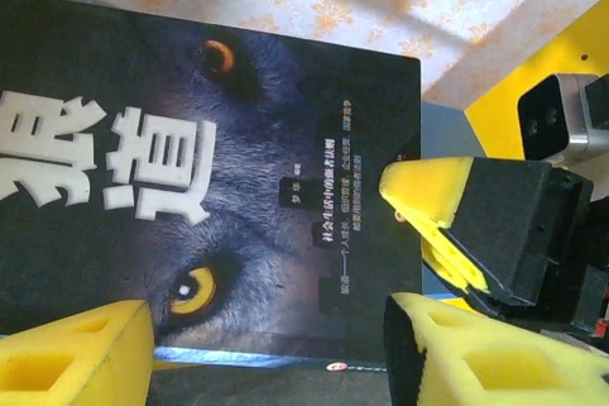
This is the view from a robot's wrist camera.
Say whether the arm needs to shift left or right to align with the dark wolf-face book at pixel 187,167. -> Left.
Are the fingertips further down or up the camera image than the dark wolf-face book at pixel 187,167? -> Down.
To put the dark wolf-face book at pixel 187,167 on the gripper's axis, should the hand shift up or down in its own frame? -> Down.
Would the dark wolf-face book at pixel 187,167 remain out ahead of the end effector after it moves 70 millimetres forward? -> Yes.
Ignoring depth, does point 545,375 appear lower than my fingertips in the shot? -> Yes.
